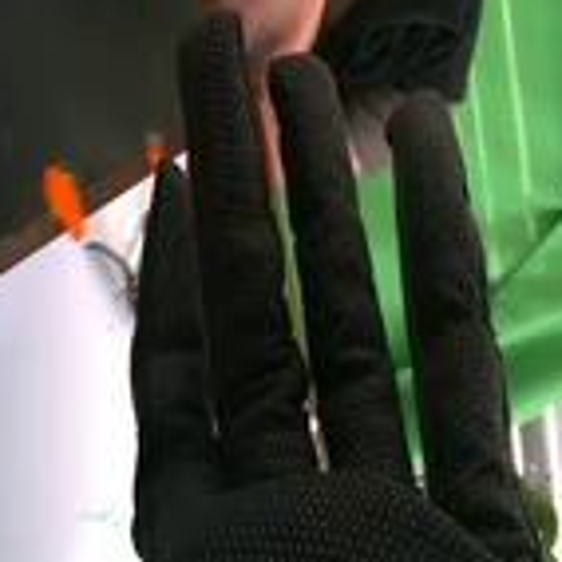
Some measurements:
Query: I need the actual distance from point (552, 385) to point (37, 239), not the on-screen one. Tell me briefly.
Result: Estimated: 1.58 m.
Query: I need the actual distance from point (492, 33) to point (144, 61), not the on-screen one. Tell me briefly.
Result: Estimated: 1.26 m.
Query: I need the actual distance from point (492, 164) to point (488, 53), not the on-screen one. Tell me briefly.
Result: Estimated: 0.19 m.
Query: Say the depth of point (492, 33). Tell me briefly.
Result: 1.27 m or so.
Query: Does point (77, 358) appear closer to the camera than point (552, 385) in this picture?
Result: yes
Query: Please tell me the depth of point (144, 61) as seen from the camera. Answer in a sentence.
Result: It's roughly 0.30 m from the lens.
